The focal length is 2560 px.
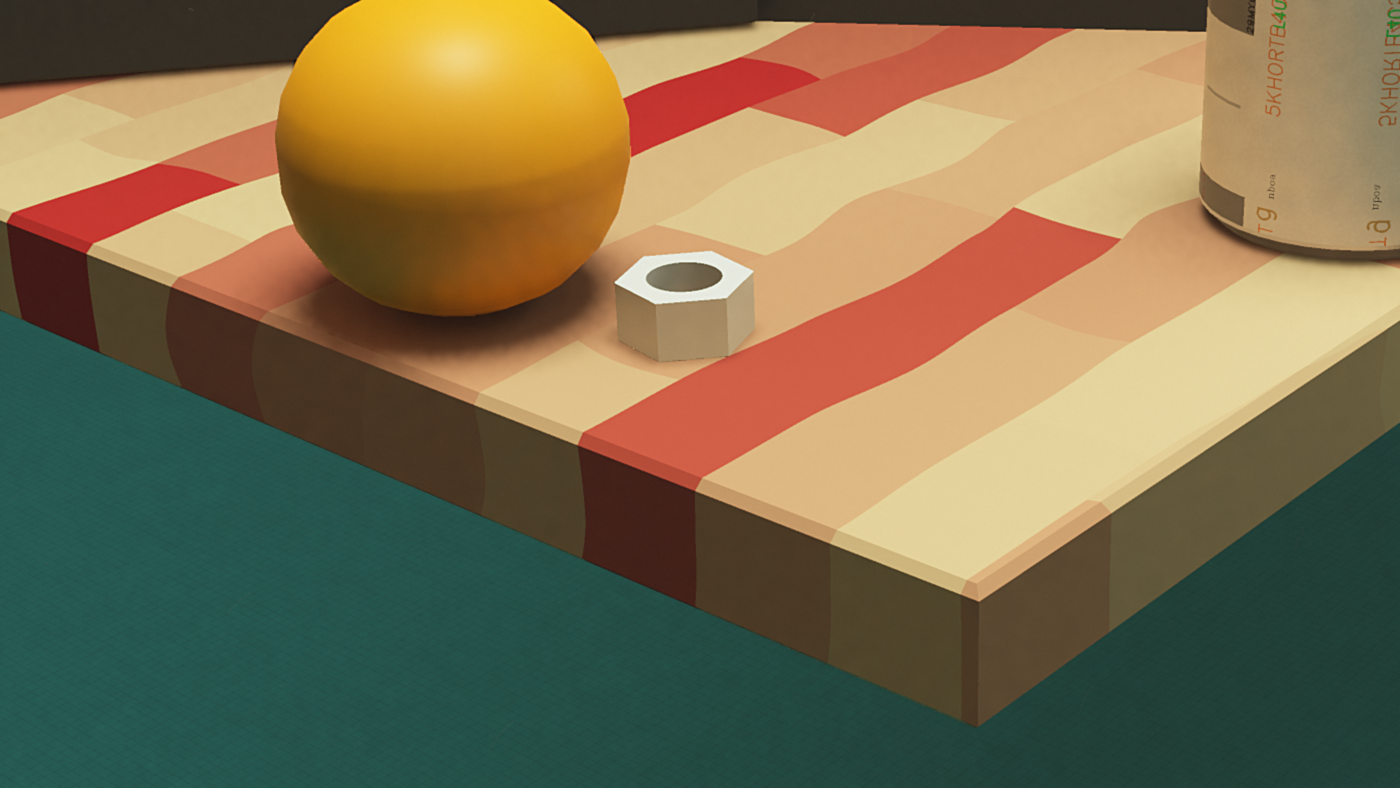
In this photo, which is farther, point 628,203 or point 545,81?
point 628,203

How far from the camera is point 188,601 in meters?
2.02

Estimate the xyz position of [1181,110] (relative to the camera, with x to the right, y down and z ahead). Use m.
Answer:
(0.125, -0.073, 0.663)

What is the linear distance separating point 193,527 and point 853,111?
154.4 centimetres

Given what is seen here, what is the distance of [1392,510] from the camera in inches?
81.84

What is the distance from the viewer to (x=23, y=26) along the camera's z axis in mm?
708

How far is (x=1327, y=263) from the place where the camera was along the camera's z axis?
57.0 cm

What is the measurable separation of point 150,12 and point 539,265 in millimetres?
224

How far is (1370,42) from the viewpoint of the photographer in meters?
0.54

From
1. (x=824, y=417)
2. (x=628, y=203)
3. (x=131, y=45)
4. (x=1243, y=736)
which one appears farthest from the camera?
(x=1243, y=736)

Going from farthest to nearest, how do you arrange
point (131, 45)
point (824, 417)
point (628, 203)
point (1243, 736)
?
point (1243, 736) → point (131, 45) → point (628, 203) → point (824, 417)

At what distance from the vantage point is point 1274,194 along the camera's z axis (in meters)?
0.57

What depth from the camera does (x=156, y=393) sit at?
2371 millimetres

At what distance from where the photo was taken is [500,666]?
191.6cm

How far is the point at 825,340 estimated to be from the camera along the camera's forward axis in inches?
21.38

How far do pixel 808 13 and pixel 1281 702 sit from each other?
120.2 centimetres

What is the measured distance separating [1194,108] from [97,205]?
0.28 m

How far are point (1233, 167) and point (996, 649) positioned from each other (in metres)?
0.17

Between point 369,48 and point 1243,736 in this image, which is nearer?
point 369,48

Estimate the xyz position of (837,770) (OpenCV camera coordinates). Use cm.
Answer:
(9.5, 26.1, 177.6)

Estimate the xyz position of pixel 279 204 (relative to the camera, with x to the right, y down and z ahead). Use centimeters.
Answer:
(-10.3, -4.6, 62.7)

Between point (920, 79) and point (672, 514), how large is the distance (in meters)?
0.23
